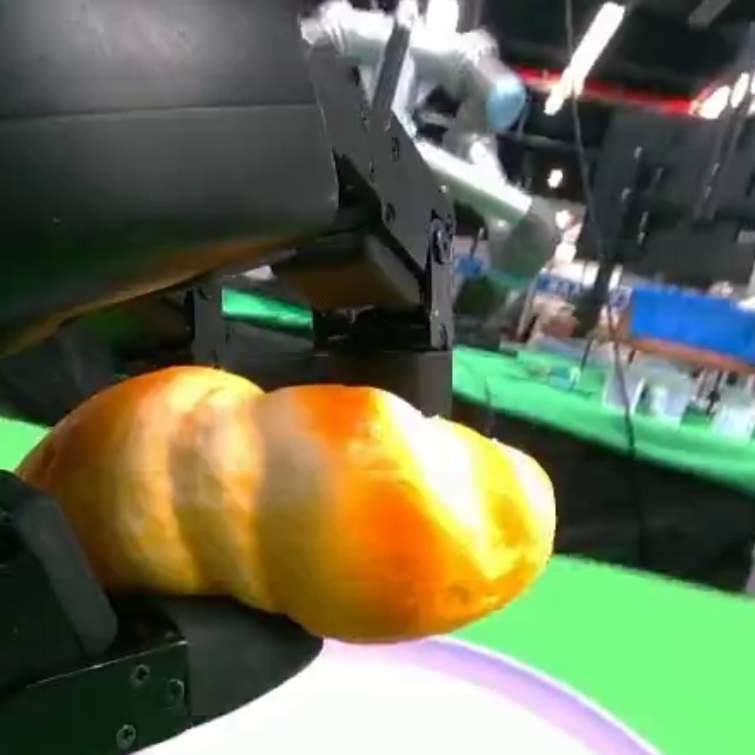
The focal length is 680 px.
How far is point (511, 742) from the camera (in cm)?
26.3
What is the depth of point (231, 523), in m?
0.091
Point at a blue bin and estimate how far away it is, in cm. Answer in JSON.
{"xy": [707, 322], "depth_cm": 91.9}
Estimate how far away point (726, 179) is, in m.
2.097
